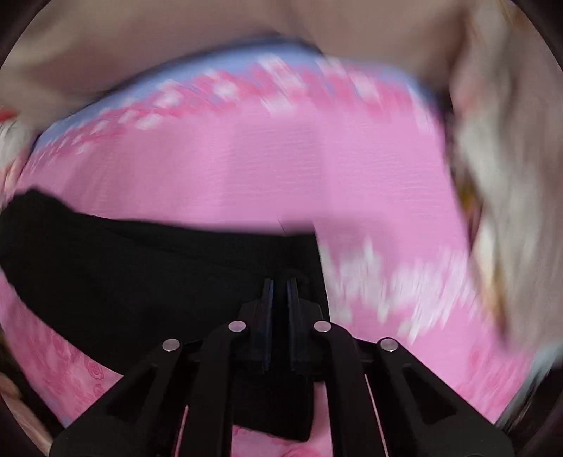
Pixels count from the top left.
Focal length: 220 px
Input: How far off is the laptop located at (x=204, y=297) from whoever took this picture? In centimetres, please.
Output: I can't tell, because I don't see any laptop.
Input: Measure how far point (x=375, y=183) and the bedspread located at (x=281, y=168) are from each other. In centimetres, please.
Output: 7.2 cm.
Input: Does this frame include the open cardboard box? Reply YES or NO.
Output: NO.
